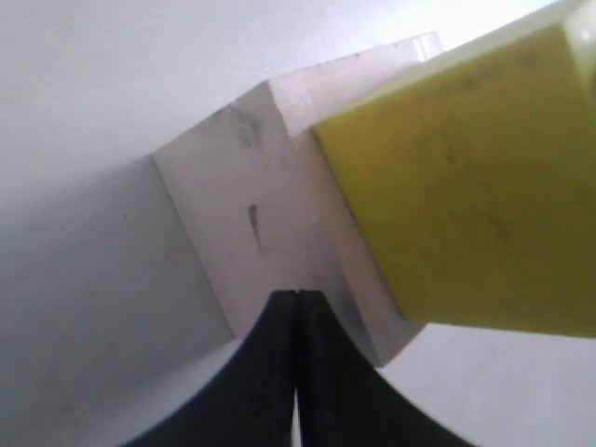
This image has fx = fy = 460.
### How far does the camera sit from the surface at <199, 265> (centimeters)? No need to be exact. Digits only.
18

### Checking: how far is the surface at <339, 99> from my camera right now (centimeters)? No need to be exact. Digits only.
12

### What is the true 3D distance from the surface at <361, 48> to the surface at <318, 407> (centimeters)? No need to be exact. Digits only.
22

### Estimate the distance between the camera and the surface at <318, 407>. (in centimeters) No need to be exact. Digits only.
7

